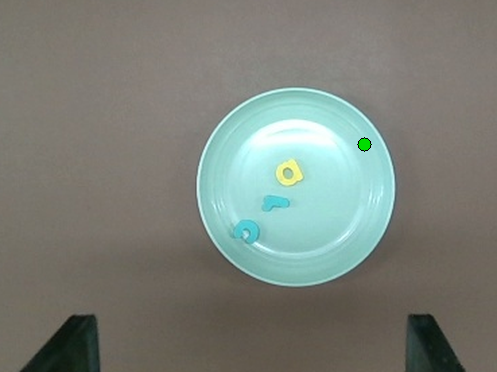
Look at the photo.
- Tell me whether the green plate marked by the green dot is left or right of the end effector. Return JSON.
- {"answer": "right"}
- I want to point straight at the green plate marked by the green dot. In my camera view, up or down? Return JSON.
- {"answer": "up"}
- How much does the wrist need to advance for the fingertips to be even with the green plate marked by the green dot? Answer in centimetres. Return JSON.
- {"answer_cm": 36.9}
